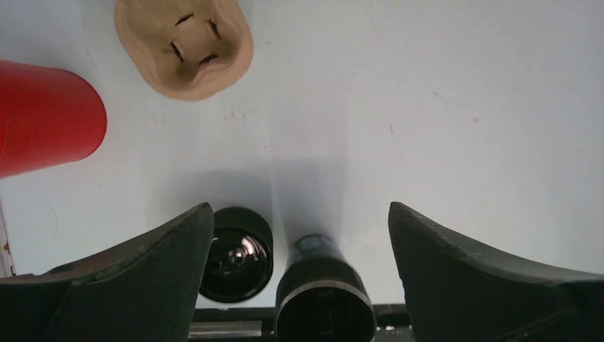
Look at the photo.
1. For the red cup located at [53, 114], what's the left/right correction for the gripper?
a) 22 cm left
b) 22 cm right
a)
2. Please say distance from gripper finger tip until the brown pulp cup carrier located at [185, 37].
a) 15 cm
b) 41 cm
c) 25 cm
c)
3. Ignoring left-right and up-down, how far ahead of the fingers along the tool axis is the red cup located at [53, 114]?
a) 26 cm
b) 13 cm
b)
